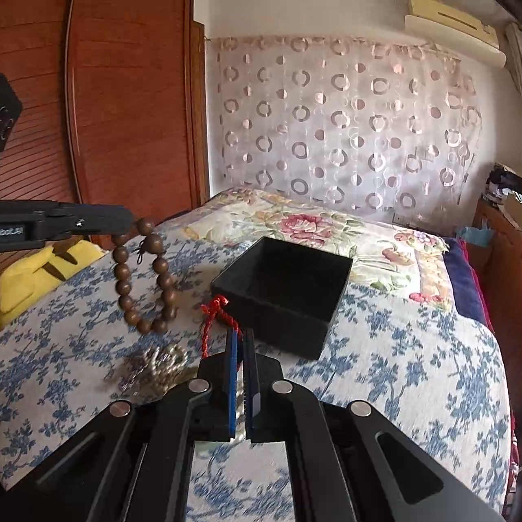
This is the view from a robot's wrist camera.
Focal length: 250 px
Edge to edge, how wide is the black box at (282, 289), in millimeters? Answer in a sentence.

The width of the black box at (282, 289) is 140 mm.

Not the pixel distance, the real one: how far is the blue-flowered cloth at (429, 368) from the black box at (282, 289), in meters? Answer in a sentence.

A straight line from the blue-flowered cloth at (429, 368) to the black box at (282, 289) would be 0.216 m long.

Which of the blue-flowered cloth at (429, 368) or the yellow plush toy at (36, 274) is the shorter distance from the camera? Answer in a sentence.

In the comparison between the blue-flowered cloth at (429, 368) and the yellow plush toy at (36, 274), the closer to the camera is the blue-flowered cloth.

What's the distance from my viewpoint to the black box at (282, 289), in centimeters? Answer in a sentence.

The camera sees the black box at (282, 289) at a depth of 32.8 cm.

